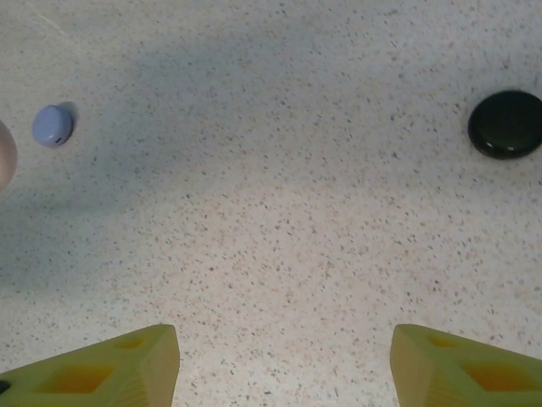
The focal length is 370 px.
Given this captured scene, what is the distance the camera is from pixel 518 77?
262 millimetres

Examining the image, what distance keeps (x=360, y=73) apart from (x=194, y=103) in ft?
0.54

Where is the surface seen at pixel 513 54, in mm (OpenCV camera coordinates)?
(181, -111, 267)

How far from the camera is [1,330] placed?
0.41 meters

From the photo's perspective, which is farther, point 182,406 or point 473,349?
point 182,406

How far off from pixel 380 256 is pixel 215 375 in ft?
0.55

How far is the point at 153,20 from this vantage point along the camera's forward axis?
42.0cm

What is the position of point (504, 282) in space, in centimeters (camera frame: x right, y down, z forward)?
(15.6, 5.3, 23.9)

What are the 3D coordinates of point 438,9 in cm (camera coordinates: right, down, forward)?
(13.8, -15.9, 29.6)

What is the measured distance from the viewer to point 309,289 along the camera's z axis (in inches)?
11.30

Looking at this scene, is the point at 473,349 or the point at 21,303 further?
the point at 21,303

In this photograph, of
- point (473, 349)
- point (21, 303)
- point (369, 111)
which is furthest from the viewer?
point (21, 303)

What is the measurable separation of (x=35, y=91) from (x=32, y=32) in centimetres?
9.8

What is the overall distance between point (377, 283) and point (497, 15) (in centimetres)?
22.6

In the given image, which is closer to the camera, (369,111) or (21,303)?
(369,111)

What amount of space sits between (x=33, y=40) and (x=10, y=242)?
0.28 metres

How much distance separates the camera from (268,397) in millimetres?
281

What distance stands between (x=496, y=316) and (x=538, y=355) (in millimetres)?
31

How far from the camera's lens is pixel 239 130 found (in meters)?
0.34

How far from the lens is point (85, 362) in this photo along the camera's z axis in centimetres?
7.1

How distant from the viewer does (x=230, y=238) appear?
323 mm

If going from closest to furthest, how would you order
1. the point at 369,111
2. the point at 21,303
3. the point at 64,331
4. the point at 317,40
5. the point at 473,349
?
the point at 473,349 < the point at 369,111 < the point at 317,40 < the point at 64,331 < the point at 21,303

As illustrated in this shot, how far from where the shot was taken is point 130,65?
0.42 meters
